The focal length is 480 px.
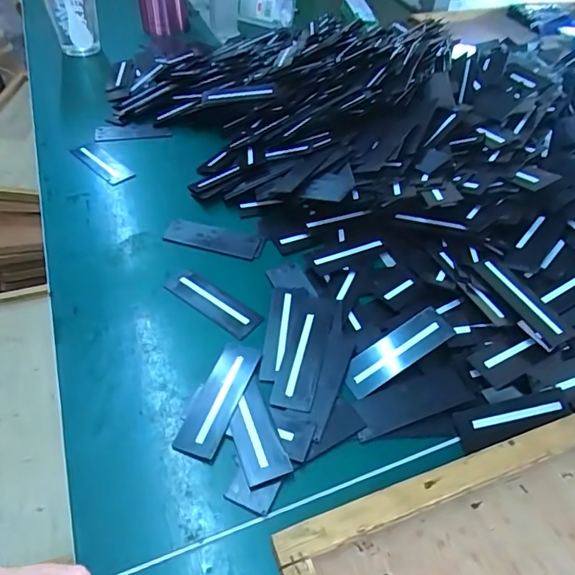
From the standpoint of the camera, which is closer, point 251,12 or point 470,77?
point 470,77

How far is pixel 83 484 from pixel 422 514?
216 millimetres

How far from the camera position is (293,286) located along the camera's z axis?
42.4 cm

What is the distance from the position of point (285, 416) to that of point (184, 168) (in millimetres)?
327

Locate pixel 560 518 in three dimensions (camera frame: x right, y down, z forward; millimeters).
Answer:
(173, 146, 302)

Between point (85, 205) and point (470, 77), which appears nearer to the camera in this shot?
point (85, 205)

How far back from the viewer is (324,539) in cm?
27.4

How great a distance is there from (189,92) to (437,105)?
1.028 feet

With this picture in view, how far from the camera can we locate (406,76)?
0.533 meters

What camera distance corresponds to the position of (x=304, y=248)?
46.2cm

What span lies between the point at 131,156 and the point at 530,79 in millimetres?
455

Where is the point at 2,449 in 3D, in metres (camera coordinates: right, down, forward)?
(-0.414, 0.235, 0.692)

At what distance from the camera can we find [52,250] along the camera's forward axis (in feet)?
1.493

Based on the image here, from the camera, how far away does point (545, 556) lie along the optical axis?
28.5cm

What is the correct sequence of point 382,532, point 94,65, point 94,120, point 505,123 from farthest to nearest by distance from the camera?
point 94,65 → point 94,120 → point 505,123 → point 382,532

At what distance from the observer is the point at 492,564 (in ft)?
0.925

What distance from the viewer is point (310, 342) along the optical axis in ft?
1.256

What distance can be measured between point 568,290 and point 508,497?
0.595ft

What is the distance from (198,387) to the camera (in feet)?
1.170

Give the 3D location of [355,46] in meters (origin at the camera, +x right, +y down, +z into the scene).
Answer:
(0.090, -0.317, 0.626)

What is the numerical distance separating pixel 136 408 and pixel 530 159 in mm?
413

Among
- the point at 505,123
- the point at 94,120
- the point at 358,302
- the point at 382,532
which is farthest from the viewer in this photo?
the point at 94,120

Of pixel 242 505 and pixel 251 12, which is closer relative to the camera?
pixel 242 505
